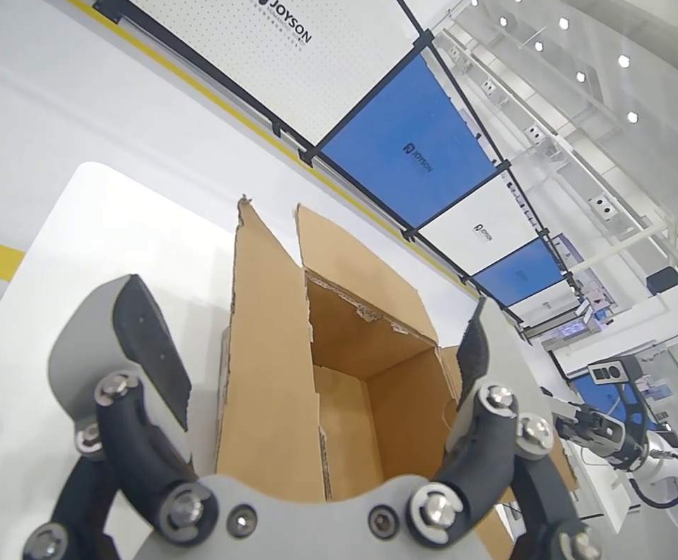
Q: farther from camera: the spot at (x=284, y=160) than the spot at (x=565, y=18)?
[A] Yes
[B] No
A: B
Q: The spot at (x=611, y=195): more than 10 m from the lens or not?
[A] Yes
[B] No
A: B
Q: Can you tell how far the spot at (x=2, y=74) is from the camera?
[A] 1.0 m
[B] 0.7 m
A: A
